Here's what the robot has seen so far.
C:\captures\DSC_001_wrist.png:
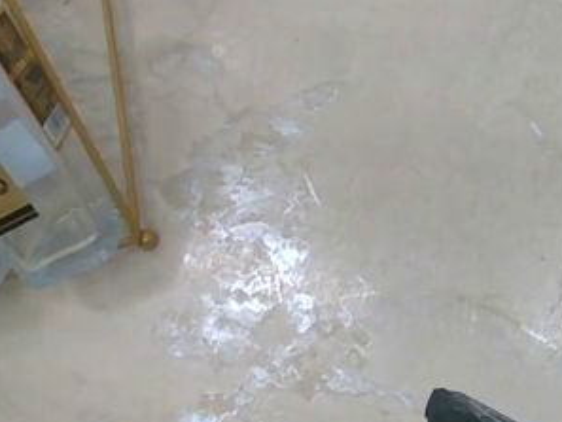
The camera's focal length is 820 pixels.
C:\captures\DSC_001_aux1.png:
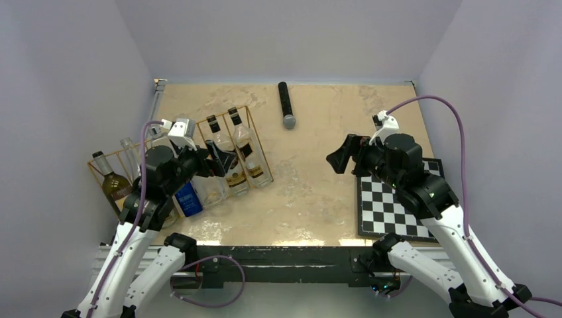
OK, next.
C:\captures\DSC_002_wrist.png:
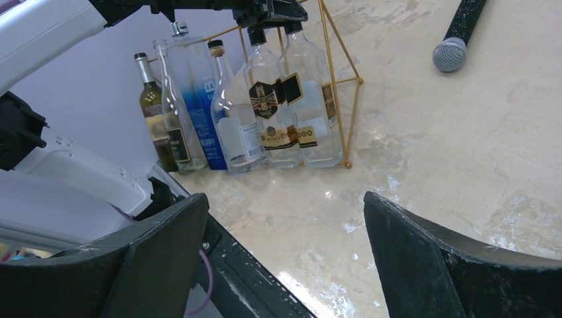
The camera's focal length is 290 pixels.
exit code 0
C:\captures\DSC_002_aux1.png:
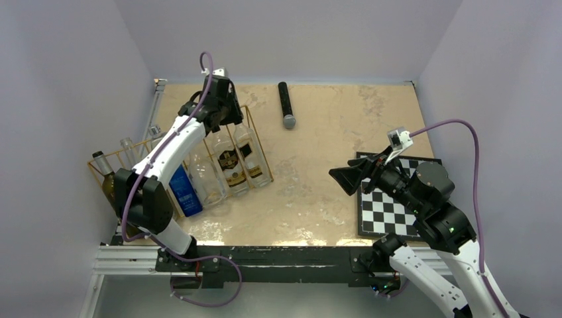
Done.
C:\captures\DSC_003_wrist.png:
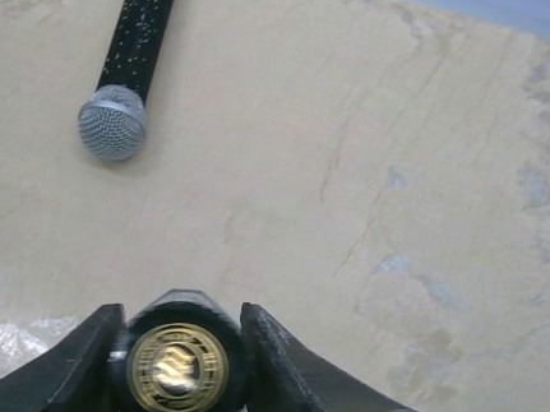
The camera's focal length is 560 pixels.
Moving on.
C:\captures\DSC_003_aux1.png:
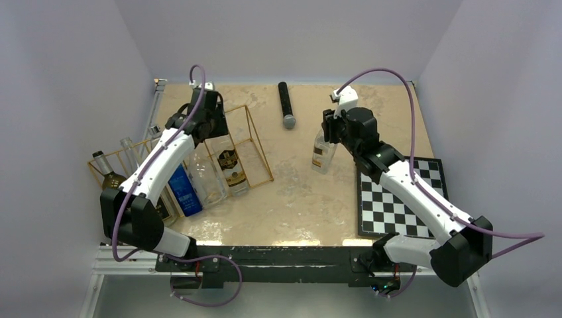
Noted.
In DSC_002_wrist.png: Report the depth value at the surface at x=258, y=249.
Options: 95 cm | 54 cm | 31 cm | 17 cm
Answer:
54 cm
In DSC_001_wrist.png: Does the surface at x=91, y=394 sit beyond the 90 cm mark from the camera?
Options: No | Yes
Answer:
No
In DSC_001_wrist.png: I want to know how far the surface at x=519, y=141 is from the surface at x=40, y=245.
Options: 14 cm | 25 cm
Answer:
25 cm
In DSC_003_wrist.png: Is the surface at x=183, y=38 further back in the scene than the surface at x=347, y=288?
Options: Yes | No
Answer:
Yes
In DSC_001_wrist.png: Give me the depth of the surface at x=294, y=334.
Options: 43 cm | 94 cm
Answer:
43 cm
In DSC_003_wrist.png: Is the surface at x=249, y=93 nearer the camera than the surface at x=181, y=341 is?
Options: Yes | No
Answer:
No
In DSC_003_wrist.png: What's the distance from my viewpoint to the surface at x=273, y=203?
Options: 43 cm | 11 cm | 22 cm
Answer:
43 cm
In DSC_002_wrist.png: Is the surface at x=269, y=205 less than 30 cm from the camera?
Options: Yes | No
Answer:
No
